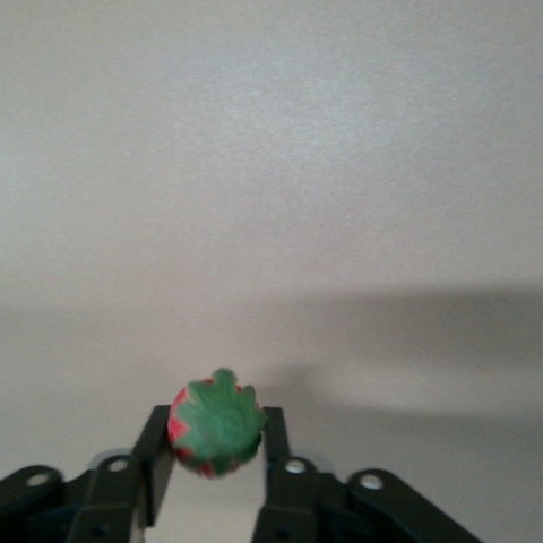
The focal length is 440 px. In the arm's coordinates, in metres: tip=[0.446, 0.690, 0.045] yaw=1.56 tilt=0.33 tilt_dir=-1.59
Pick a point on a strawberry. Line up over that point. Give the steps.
Strawberry: at (217, 425)
Spot straight below the gripper: (219, 432)
Offset right in the picture ≈ 0.010 m
Offset up in the picture ≈ 0.015 m
Picture right, in the arm's axes = (cos(yaw), sin(yaw)) = (cos(1.56), sin(1.56)) = (0.011, 1.000)
Picture up, in the arm's axes = (-sin(yaw), cos(yaw)) = (-1.000, 0.011)
Move = offset right × picture right + offset up × picture up = 0.010 × (0.011, 1.000) + 0.015 × (-1.000, 0.011) = (-0.015, 0.010) m
Target = tip + move = (0.446, 0.690) + (-0.015, 0.010) = (0.431, 0.700) m
Distance to move = √((-0.015)² + 0.010²) = 0.018 m
Lined up already (within 0.02 m)? 0.018 < 0.02, so yes
